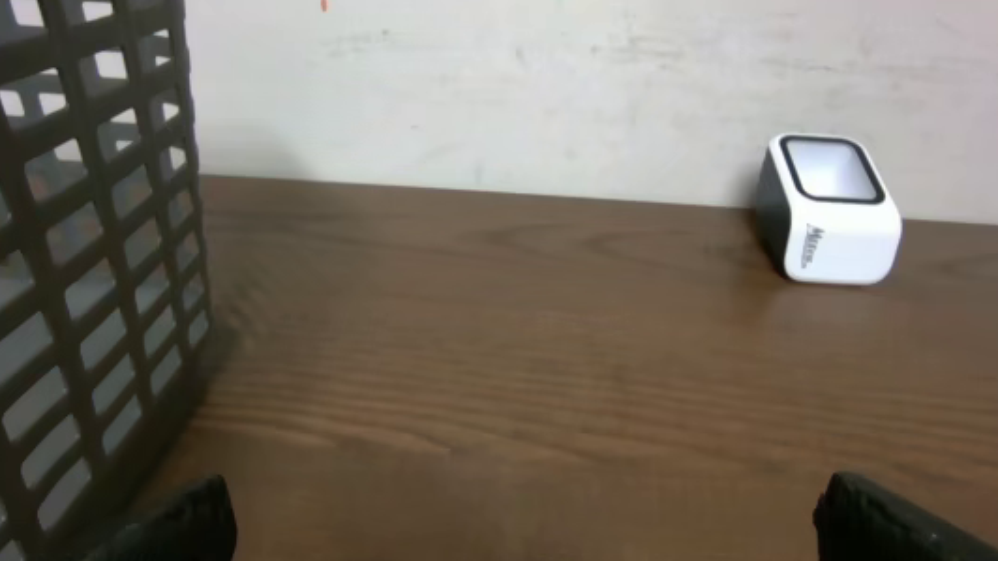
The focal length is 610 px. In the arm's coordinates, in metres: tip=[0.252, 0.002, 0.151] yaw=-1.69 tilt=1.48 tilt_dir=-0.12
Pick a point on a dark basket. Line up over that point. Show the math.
Dark basket: at (62, 308)
Spot straight below the gripper: below the image
Offset right in the image: about -0.159 m
Offset up in the image: about 0.113 m
Image right, in the arm's axes = (cos(yaw), sin(yaw)) = (cos(-1.69), sin(-1.69)) = (-0.119, -0.993)
Image up, in the arm's axes = (-sin(yaw), cos(yaw)) = (0.993, -0.119)
Move = offset right * image right + offset up * image up = -0.159 * (-0.119, -0.993) + 0.113 * (0.993, -0.119) = (0.131, 0.144) m
Target = tip + move = (0.252, 0.002) + (0.131, 0.144) = (0.383, 0.146) m
Distance to move = sqrt(0.131^2 + 0.144^2) = 0.195 m
Already lined up (within 0.02 m)? 0.195 >= 0.02, so no
